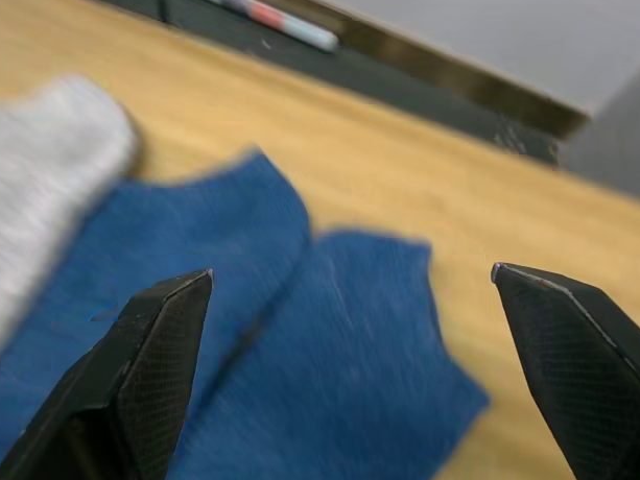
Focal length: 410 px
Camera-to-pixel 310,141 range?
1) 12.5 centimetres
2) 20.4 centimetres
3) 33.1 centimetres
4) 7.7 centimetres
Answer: 2
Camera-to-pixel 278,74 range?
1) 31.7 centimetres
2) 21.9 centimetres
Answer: 2
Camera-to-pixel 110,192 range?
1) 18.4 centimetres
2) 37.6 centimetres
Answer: 1
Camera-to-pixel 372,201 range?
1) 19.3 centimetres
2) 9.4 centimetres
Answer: 1
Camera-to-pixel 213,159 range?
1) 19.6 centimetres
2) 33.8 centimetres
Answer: 1
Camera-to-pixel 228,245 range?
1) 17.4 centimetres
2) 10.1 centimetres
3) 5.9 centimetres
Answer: 1
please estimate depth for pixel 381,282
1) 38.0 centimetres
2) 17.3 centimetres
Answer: 2
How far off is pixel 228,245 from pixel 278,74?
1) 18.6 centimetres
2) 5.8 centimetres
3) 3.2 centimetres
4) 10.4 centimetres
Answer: 4
